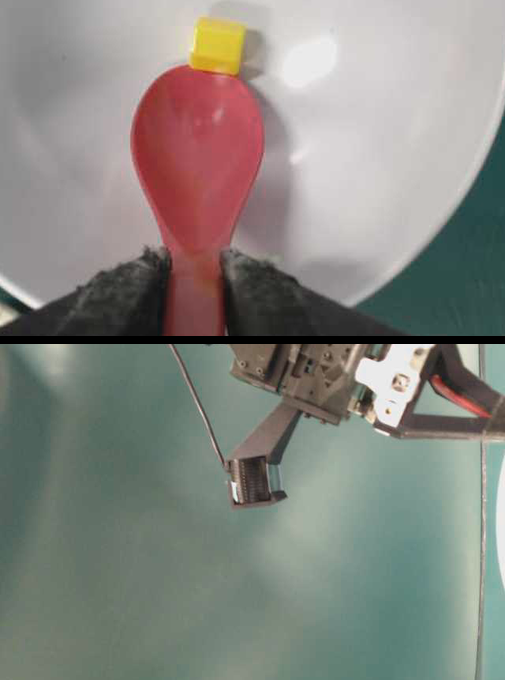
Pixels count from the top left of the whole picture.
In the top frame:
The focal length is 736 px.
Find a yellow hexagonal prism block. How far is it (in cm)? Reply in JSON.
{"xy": [218, 47], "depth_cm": 20.9}
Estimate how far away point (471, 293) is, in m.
0.25
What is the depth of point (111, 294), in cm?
11.4
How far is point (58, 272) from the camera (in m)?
0.19
